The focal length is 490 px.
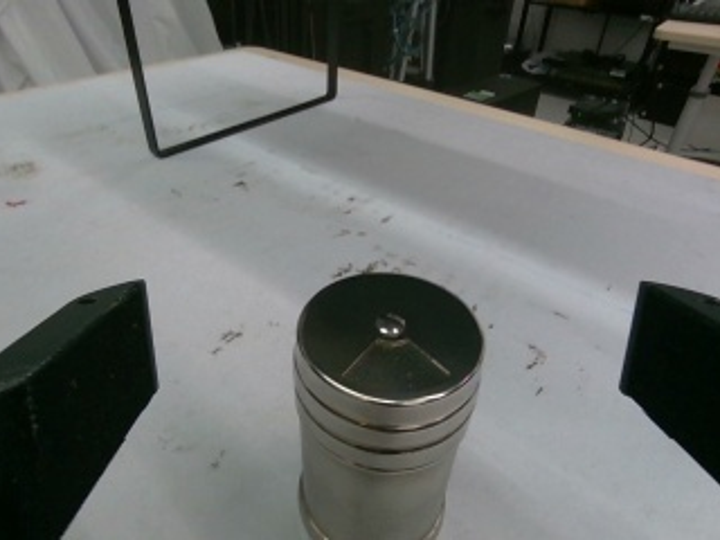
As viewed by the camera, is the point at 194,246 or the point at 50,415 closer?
the point at 50,415

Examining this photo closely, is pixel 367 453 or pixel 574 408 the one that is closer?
pixel 367 453

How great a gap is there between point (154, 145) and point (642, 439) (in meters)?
0.34

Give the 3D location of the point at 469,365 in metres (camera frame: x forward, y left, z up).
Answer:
(0.098, -0.022, -0.019)

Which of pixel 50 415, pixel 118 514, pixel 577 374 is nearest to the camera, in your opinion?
pixel 50 415

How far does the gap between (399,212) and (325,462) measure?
21.1cm

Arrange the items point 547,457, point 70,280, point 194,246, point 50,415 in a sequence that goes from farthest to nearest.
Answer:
point 194,246 → point 70,280 → point 547,457 → point 50,415

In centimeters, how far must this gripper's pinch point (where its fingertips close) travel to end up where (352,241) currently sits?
16.4

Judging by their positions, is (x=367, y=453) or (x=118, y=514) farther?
(x=118, y=514)

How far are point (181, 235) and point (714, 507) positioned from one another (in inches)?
10.26

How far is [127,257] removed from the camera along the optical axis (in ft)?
0.83

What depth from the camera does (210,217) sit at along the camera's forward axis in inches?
11.34

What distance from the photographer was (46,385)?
61mm

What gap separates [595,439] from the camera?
179 millimetres

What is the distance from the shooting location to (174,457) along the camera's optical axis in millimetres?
164

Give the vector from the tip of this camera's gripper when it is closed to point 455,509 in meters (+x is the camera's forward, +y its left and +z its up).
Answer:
(0.043, -0.026, -0.070)

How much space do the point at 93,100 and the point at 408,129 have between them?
297 millimetres

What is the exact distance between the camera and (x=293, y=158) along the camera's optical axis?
0.36 m

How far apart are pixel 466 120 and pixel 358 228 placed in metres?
0.21

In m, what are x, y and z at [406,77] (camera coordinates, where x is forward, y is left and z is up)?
(2.393, -0.223, 0.941)

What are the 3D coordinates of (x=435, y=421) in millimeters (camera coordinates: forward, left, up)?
(96, -15, -30)

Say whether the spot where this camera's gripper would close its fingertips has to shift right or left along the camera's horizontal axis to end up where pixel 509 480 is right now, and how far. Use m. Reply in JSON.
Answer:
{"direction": "right", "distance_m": 0.045}

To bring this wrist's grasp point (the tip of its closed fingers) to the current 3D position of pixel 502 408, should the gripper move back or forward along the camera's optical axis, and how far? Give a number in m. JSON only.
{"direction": "forward", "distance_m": 0.076}

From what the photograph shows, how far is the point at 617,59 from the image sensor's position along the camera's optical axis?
2.73 metres

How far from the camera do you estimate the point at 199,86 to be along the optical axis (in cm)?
49.5

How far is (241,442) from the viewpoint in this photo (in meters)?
0.17

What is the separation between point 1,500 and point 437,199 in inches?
11.45
